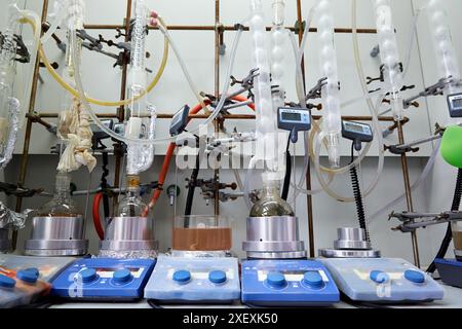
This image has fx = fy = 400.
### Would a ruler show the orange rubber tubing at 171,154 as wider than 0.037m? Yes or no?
No.

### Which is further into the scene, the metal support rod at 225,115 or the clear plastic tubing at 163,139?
Of the pair the metal support rod at 225,115 and the clear plastic tubing at 163,139, the one farther out is the metal support rod.

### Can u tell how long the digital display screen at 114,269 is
The maximum extent of the digital display screen at 114,269 is roughly 0.07m.

